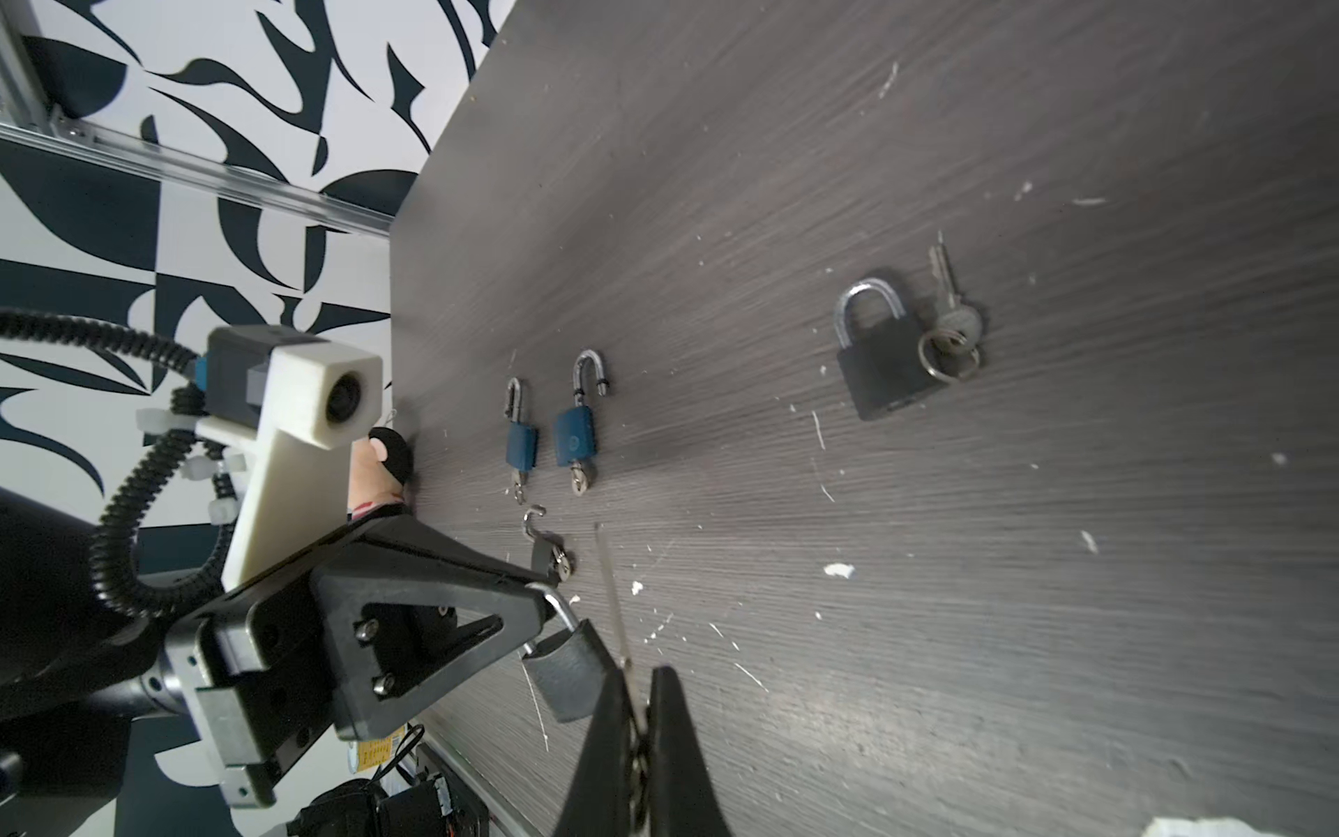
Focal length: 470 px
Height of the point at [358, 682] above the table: 0.161 m
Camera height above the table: 0.199 m
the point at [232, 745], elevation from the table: 0.195 m
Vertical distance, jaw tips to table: 0.136 m
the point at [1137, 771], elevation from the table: 0.000 m
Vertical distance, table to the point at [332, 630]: 0.169 m
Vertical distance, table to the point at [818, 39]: 0.000 m
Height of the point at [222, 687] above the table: 0.198 m
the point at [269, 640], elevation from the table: 0.187 m
